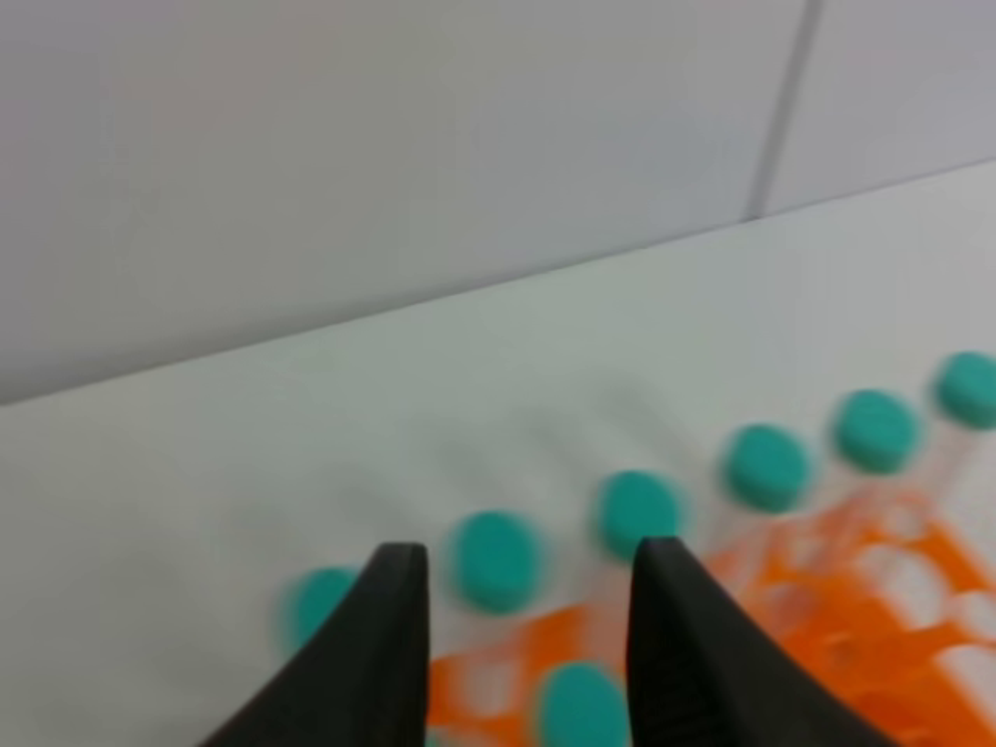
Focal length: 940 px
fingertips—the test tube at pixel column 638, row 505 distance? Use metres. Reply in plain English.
The distance separating the test tube at pixel column 638, row 505 from the fingertips is 0.095 meters.

